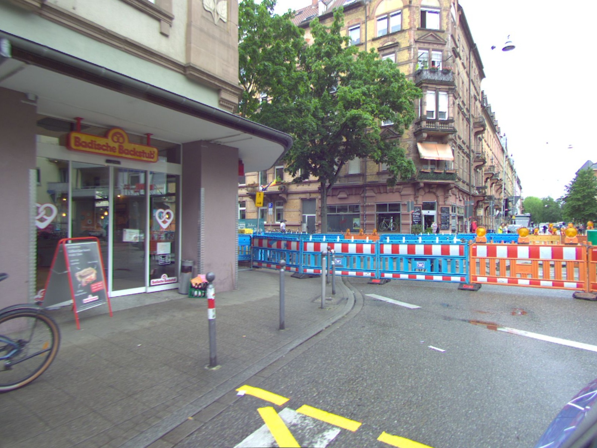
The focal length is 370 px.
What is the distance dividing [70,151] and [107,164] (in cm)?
64

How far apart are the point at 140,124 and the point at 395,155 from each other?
18912 mm

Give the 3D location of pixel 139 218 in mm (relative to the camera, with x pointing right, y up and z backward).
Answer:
(-5321, 186, -12156)

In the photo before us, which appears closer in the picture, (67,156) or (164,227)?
(67,156)

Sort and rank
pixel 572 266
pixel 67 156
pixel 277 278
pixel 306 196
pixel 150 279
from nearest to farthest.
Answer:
pixel 67 156, pixel 150 279, pixel 277 278, pixel 572 266, pixel 306 196

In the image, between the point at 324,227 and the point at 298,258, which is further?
the point at 324,227

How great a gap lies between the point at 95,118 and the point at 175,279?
3.19 metres

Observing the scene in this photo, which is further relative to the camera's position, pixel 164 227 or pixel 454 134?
pixel 454 134

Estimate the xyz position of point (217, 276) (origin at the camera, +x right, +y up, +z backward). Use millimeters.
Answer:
(-1660, -1018, -7485)

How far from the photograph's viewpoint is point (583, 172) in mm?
75248

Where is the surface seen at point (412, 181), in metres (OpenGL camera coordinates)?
(8.29, 3.01, -27.36)

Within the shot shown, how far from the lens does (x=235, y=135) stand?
6.99 meters

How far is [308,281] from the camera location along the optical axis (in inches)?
380

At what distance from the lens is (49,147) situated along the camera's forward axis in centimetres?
544

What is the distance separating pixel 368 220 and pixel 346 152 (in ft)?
21.1

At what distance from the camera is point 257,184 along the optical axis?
116 ft

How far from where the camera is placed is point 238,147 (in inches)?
314

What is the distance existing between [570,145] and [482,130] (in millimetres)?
8103

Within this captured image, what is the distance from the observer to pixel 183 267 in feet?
23.6

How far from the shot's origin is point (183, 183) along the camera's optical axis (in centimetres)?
743

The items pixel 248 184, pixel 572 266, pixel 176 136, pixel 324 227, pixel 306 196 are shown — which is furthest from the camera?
pixel 248 184

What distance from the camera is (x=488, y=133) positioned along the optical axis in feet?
163

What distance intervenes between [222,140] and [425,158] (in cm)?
2407
